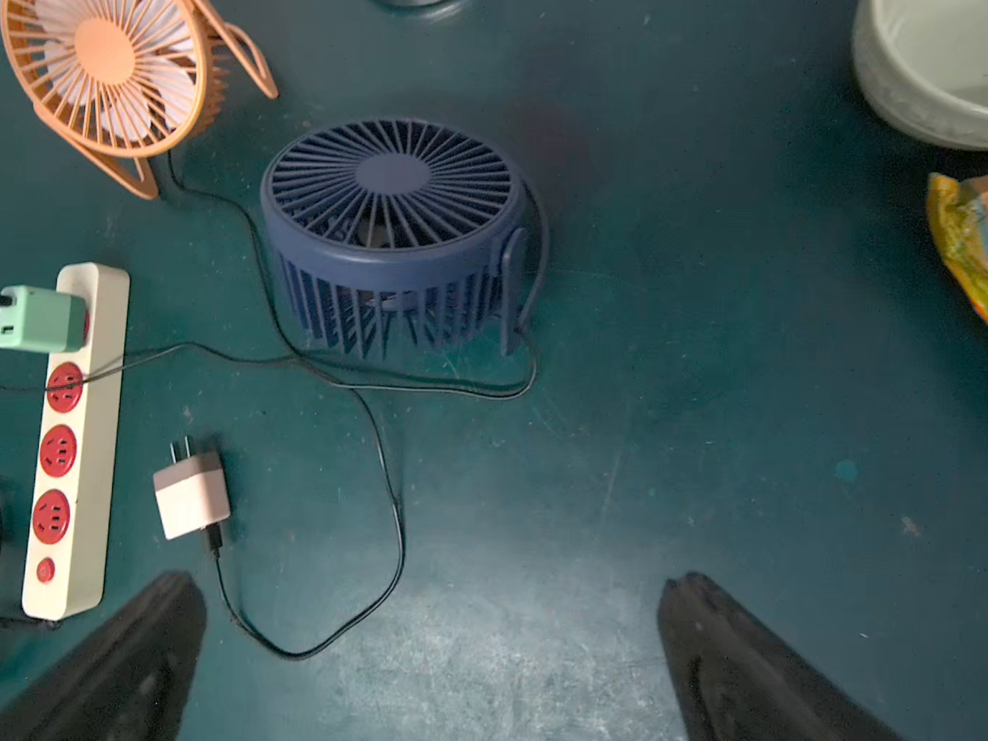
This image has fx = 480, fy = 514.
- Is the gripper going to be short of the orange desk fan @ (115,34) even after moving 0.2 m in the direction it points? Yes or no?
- yes
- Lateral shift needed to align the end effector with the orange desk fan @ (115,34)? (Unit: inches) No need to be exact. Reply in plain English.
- The sideways correction needed to align the end effector with the orange desk fan @ (115,34) is 8 in to the left.
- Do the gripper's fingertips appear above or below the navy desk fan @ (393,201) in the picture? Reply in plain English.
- The gripper's fingertips appear below the navy desk fan @ (393,201) in the picture.
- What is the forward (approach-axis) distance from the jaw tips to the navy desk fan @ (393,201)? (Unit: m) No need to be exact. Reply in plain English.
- In the gripper's forward direction, the gap from the tips to the navy desk fan @ (393,201) measures 0.17 m.
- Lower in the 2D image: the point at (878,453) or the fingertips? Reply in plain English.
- The fingertips are lower in the 2D image.
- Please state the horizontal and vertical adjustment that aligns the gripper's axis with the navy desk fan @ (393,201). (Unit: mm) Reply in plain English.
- To center the navy desk fan @ (393,201) on the tool axis, the gripper moves 15 mm to the left and 36 mm up.
